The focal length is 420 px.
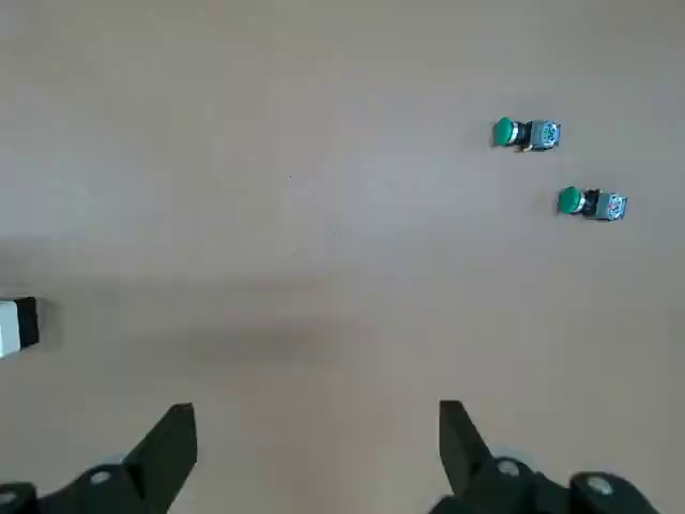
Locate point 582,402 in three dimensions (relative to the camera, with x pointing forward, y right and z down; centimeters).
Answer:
(61.0, 35.4, 21.3)

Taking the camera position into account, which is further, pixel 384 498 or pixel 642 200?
pixel 384 498

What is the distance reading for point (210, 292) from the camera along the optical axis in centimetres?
59.7

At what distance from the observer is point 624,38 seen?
56.4 centimetres

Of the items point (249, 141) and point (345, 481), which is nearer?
point (249, 141)

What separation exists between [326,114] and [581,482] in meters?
0.55

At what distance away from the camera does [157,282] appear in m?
0.59

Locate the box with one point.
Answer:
(16,326)

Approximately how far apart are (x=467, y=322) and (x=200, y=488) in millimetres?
472

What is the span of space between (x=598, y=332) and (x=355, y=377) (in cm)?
36.1

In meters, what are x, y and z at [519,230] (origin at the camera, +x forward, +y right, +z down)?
(0.588, 0.250, -0.040)

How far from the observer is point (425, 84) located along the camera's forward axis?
0.57 meters

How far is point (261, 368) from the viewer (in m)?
0.61

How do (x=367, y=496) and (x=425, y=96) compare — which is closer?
(x=425, y=96)

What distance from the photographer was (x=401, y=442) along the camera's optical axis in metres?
0.62

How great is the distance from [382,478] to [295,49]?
0.63 meters

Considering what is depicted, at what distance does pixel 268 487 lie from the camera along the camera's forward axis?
623 mm

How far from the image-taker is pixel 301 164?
581 millimetres
